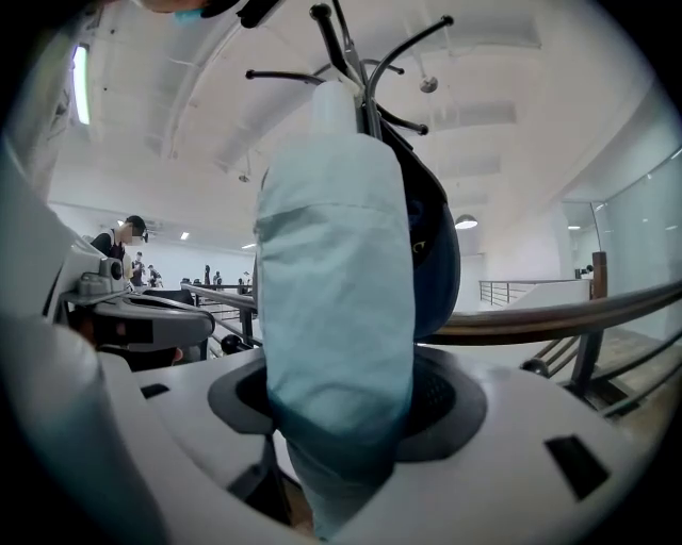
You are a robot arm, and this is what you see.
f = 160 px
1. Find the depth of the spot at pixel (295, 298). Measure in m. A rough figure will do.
0.06 metres
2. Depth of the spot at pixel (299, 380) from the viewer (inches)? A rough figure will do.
2 inches
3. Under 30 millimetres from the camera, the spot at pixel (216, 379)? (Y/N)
N
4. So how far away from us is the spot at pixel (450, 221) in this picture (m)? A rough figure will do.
0.14 metres
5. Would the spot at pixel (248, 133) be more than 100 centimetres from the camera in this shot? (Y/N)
Y
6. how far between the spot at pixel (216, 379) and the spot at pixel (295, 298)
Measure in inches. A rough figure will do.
2 inches
